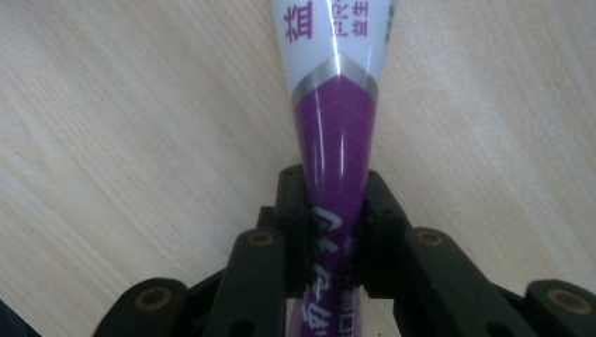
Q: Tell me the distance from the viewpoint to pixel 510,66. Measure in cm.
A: The depth is 10.1 cm.
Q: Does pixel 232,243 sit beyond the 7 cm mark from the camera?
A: yes
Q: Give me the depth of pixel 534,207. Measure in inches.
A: Estimated at 4.5 in.
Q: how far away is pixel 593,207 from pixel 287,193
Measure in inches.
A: It's about 4.7 in.
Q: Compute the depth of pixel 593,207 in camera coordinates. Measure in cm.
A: Approximately 11.5 cm.
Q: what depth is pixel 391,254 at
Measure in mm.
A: It's roughly 74 mm from the lens.
